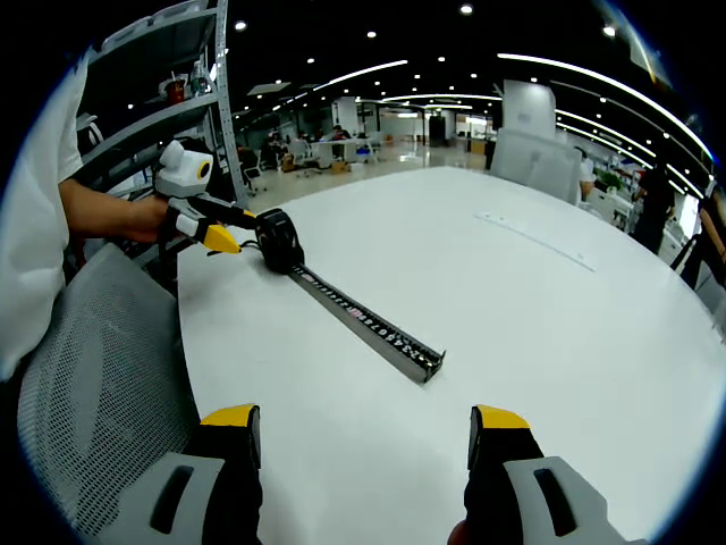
Prompt: Which is farther out, the surface at (242, 313) or the surface at (385, 110)?
Options: the surface at (385, 110) | the surface at (242, 313)
Response: the surface at (385, 110)

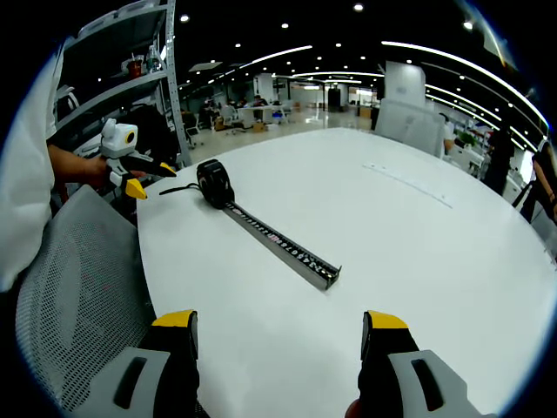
Prompt: Which is farther out, the surface at (175, 296) or the surface at (230, 98)?
Options: the surface at (175, 296) | the surface at (230, 98)
Response: the surface at (230, 98)

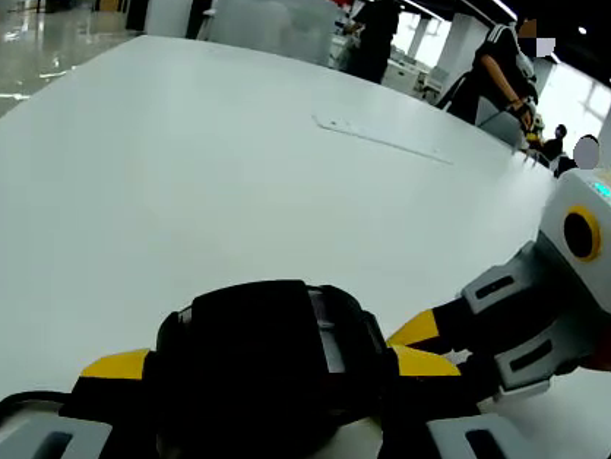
Prompt: Which is farther out, the surface at (421, 53) or the surface at (202, 139)?
Options: the surface at (421, 53) | the surface at (202, 139)
Response: the surface at (421, 53)

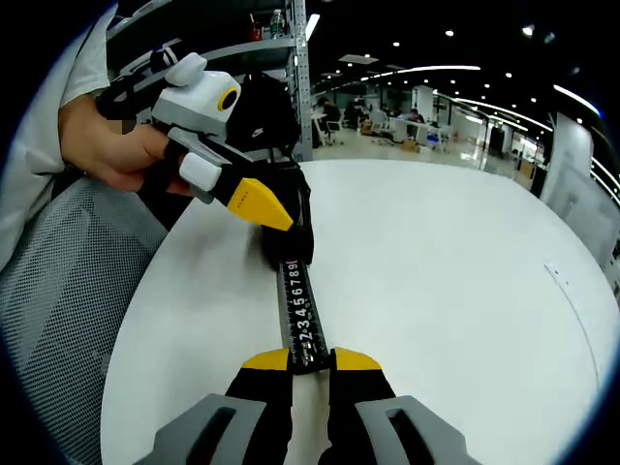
Prompt: Which is farther out, the surface at (389, 136) or the surface at (241, 189)?
Options: the surface at (241, 189) | the surface at (389, 136)
Response: the surface at (389, 136)

